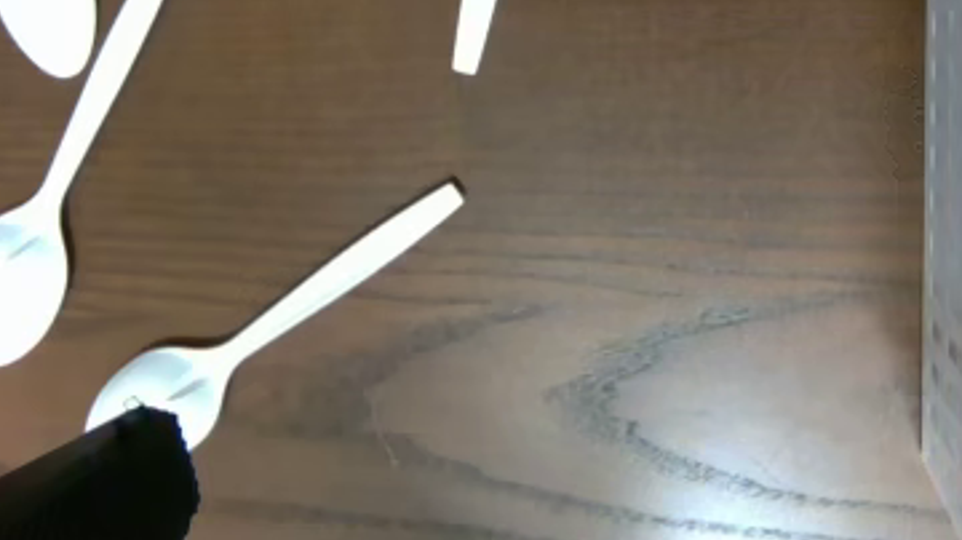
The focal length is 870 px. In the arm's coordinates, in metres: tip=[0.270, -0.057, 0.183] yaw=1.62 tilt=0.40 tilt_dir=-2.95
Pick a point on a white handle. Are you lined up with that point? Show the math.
White handle: at (116, 54)
Spot straight below the gripper: (616, 219)
Offset right in the image ≈ -0.174 m
Offset up in the image ≈ 0.055 m
Image right, in the arm's axes = (cos(yaw), sin(yaw)) = (cos(1.62), sin(1.62)) = (-0.049, 0.999)
Image up, in the arm's axes = (-sin(yaw), cos(yaw)) = (-0.999, -0.049)
Move = offset right * image right + offset up * image up = -0.174 * (-0.049, 0.999) + 0.055 * (-0.999, -0.049) = (-0.046, -0.177) m
Goal = tip + move = (0.270, -0.057) + (-0.046, -0.177) = (0.224, -0.234) m
Distance to move = sqrt((-0.046)^2 + (-0.177)^2) = 0.183 m
Lined up (within 0.02 m)? 0.183 >= 0.02, so no
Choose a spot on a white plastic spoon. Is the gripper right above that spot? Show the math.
White plastic spoon: at (17, 265)
Spot straight below the gripper: (616, 219)
Offset right in the image ≈ -0.212 m
Offset up in the image ≈ -0.020 m
Image right, in the arm's axes = (cos(yaw), sin(yaw)) = (cos(1.62), sin(1.62)) = (-0.049, 0.999)
Image up, in the arm's axes = (-sin(yaw), cos(yaw)) = (-0.999, -0.049)
Move = offset right * image right + offset up * image up = -0.212 * (-0.049, 0.999) + (-0.020) * (-0.999, -0.049) = (0.030, -0.211) m
Goal = tip + move = (0.270, -0.057) + (0.030, -0.211) = (0.300, -0.268) m
Distance to move = sqrt(0.030^2 + (-0.211)^2) = 0.213 m
Lined up (within 0.02 m)? 0.213 >= 0.02, so no
